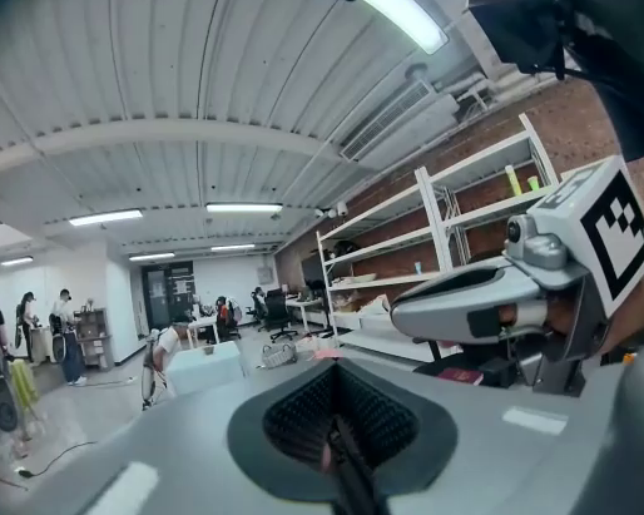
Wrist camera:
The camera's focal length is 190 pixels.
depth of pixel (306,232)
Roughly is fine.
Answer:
487 centimeters
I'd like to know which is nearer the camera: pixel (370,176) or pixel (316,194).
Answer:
pixel (370,176)
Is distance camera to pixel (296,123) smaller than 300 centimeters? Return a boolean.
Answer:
true
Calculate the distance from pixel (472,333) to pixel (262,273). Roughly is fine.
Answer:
619 centimeters
